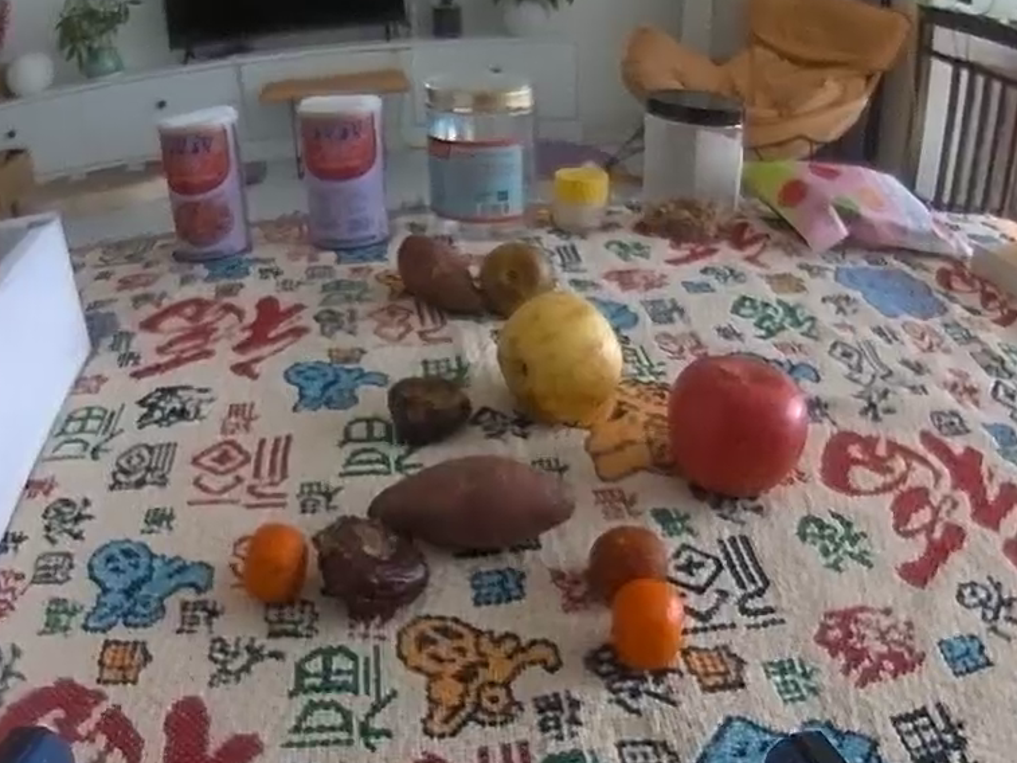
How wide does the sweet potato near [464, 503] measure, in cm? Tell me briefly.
Edge to edge, the sweet potato near [464, 503] spans 4.0 centimeters.
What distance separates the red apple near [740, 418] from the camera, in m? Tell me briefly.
The red apple near [740, 418] is at a depth of 0.350 meters.
